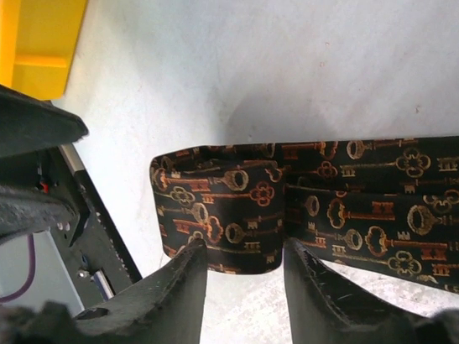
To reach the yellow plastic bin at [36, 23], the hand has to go left.
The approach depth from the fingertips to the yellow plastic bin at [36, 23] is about 18.2 cm.
